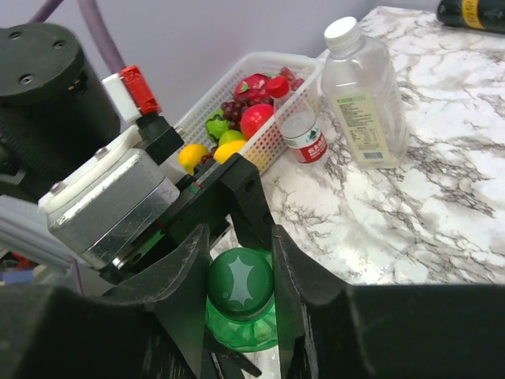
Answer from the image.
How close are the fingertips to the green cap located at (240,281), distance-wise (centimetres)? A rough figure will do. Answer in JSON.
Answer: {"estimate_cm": 3}
